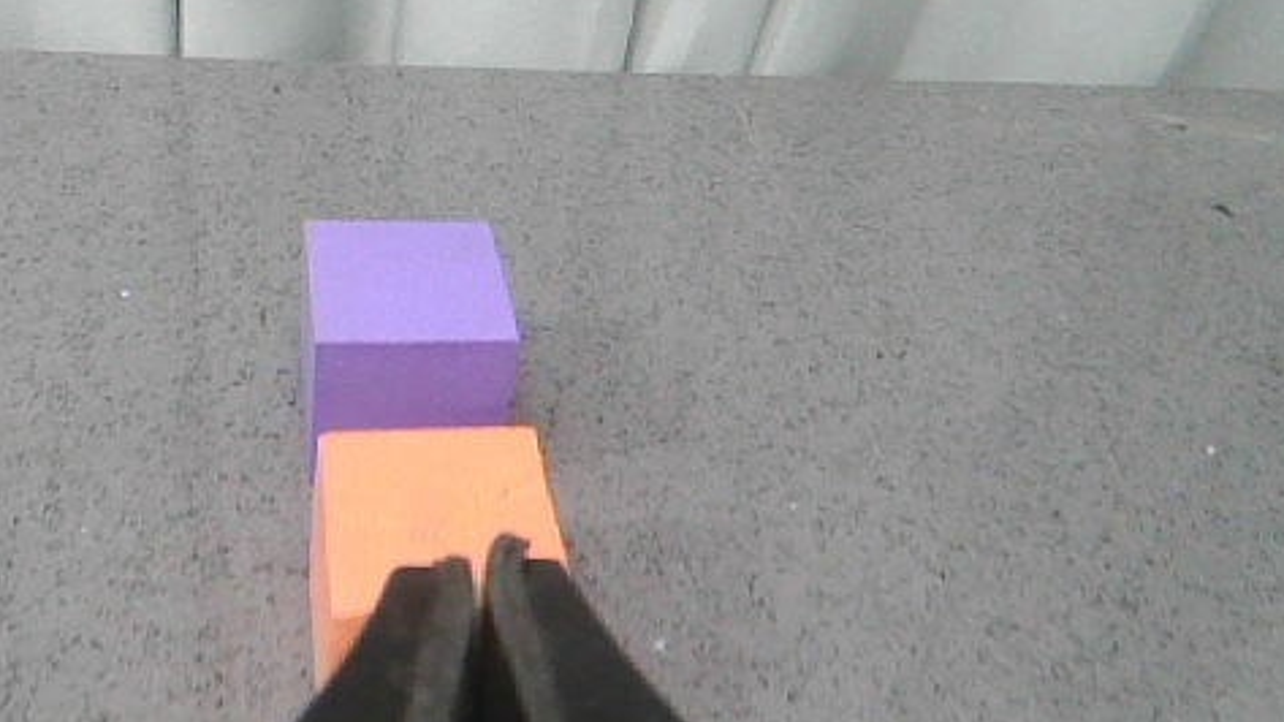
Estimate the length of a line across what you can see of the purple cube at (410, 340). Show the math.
True span ≈ 6.1 cm
Endpoints: (305, 340), (517, 340)
Apparent span = 517 - 305 = 212 px
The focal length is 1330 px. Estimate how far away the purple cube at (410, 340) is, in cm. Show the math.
Depth = focal length × true span / apparent span = 1330 × 6.1 / 212 = 38.3 cm
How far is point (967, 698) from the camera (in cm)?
38.2
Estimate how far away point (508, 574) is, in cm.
11.4
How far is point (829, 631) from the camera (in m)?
0.40
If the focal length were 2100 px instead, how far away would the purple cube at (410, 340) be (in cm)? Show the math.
Depth = focal length × true span / apparent span = 2100 × 6.1 / 212 = 60.4 cm
